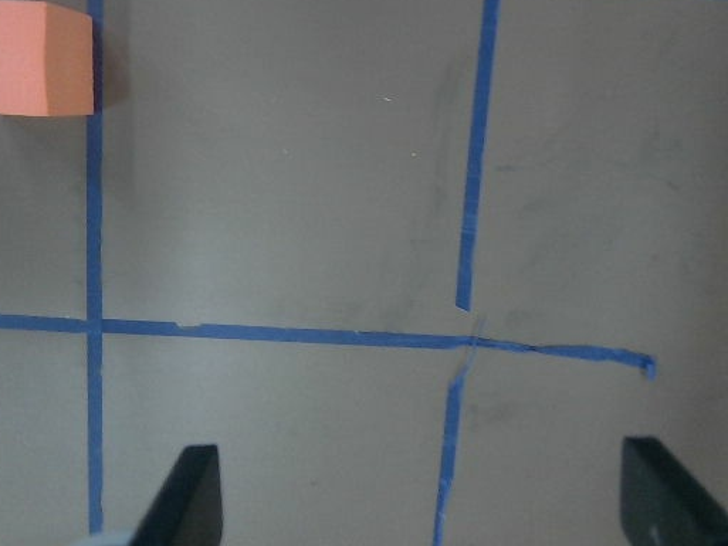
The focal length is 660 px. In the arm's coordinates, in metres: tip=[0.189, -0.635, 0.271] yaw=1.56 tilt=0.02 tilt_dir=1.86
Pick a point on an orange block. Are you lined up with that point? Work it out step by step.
Orange block: at (13, 57)
Spot straight below the gripper: (381, 266)
Gap right in the image ≈ -0.195 m
Gap up in the image ≈ 0.130 m
Image right, in the arm's axes = (cos(yaw), sin(yaw)) = (cos(1.56), sin(1.56)) = (0.011, 1.000)
Image up, in the arm's axes = (-sin(yaw), cos(yaw)) = (-1.000, 0.011)
Move = gap right · image right + gap up · image up = -0.195 · (0.011, 1.000) + 0.130 · (-1.000, 0.011) = (-0.132, -0.194) m
Goal = tip + move = (0.189, -0.635) + (-0.132, -0.194) = (0.057, -0.829) m
Distance to move = √((-0.132)² + (-0.194)²) = 0.235 m
Lined up (within 0.02 m)? 0.235 ≥ 0.02, so no
